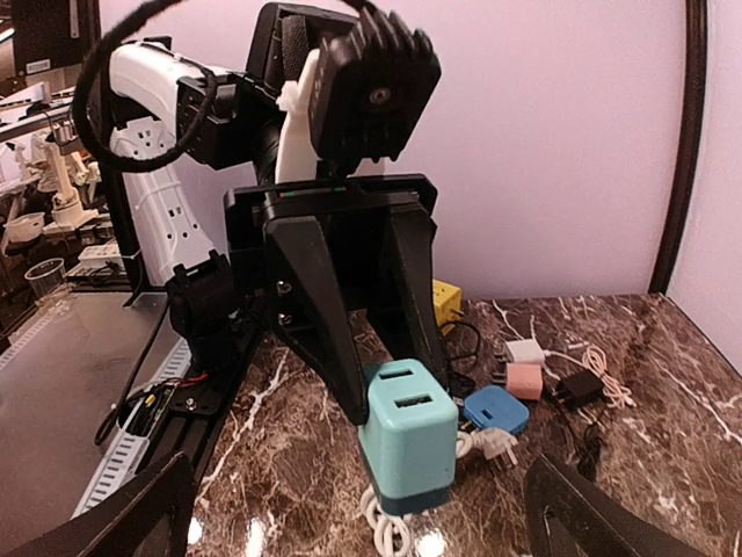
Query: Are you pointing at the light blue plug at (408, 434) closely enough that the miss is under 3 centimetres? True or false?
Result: true
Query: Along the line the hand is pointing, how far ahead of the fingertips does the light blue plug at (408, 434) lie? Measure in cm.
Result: 2.1
